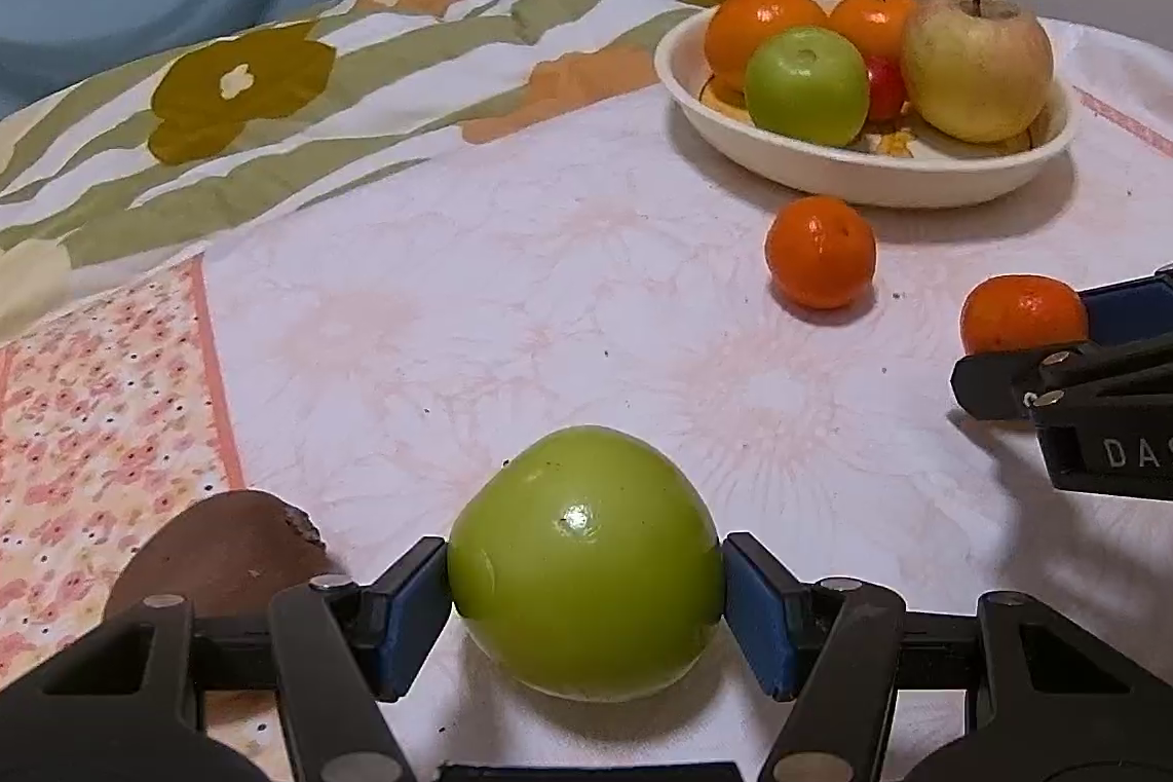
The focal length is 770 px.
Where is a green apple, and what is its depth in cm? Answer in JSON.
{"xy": [585, 571], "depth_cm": 12.6}
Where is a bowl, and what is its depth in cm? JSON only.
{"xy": [910, 168], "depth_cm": 24.3}
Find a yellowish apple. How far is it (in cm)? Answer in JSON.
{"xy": [979, 66], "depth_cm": 26.4}
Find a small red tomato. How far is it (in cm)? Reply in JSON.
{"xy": [887, 94], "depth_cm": 30.6}
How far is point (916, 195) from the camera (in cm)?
26.0
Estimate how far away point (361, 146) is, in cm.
73.4
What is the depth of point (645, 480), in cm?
13.6
